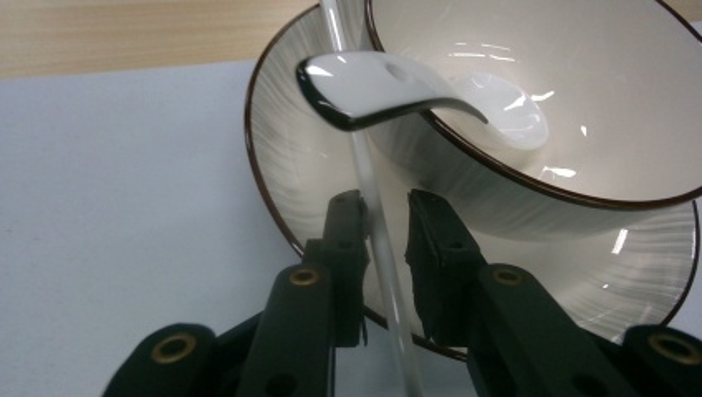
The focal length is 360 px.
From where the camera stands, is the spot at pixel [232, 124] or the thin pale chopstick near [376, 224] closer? thin pale chopstick near [376, 224]
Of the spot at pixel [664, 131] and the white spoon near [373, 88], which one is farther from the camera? spot at pixel [664, 131]
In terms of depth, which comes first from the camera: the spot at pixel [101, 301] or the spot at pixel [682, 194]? spot at pixel [682, 194]
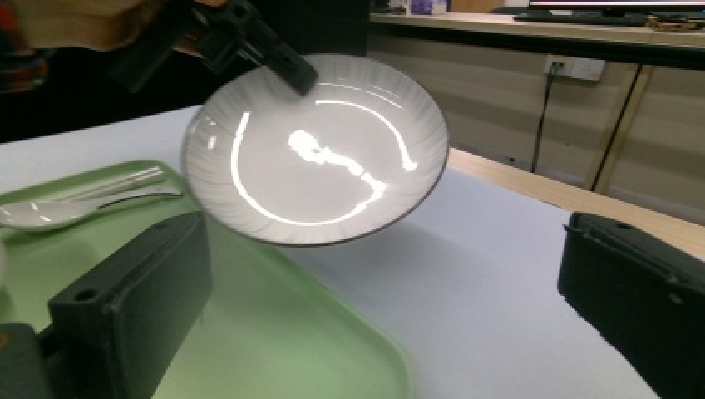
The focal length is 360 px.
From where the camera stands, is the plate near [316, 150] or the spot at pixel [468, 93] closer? plate near [316, 150]
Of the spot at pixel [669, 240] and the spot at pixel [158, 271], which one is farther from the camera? spot at pixel [669, 240]
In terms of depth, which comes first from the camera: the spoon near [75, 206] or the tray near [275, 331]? tray
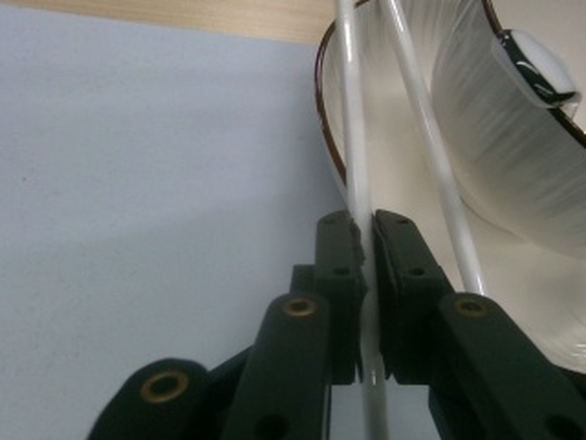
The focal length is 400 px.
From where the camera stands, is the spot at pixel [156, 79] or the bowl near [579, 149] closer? bowl near [579, 149]
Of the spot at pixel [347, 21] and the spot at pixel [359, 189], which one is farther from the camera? spot at pixel [347, 21]
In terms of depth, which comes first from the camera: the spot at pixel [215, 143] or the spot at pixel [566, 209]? spot at pixel [566, 209]
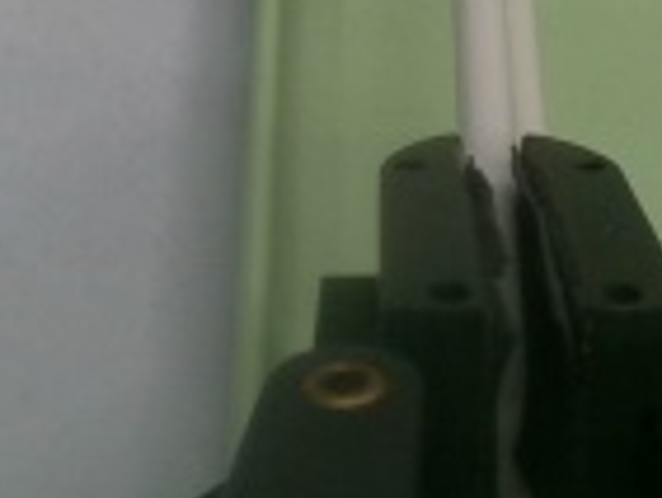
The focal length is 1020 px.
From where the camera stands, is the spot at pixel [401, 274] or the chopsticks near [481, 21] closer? spot at pixel [401, 274]
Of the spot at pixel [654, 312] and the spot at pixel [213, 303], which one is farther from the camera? spot at pixel [213, 303]
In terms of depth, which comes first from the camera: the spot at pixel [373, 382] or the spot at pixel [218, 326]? spot at pixel [373, 382]
